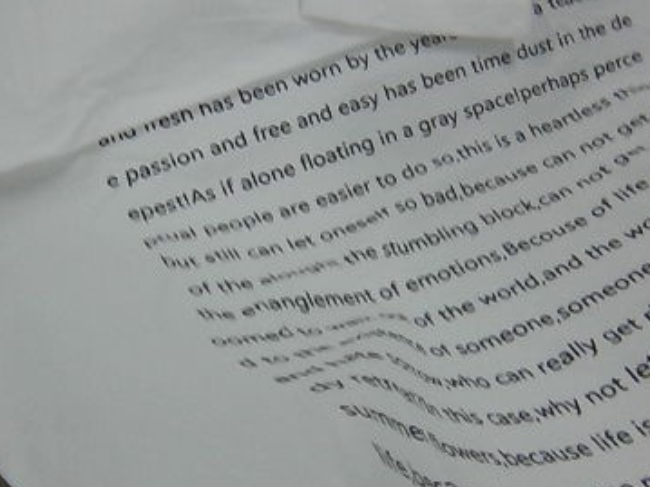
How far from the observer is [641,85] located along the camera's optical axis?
46.5cm

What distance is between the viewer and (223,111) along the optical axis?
16.02 inches

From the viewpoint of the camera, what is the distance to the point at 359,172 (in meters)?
0.406

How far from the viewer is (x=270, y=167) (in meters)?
0.401

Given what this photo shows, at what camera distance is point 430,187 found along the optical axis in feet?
1.341

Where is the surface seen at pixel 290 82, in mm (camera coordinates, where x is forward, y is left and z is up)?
(414, 17, 78)

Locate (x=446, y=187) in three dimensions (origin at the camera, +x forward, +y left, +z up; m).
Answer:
(0.410, -0.057, 0.026)

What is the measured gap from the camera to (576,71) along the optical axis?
0.455 m

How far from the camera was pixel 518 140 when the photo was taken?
429 millimetres

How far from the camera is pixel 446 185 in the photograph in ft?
1.346

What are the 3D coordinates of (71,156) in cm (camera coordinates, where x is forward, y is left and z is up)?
(38.7, 11.8, 4.1)

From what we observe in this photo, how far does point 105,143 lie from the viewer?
1.293ft
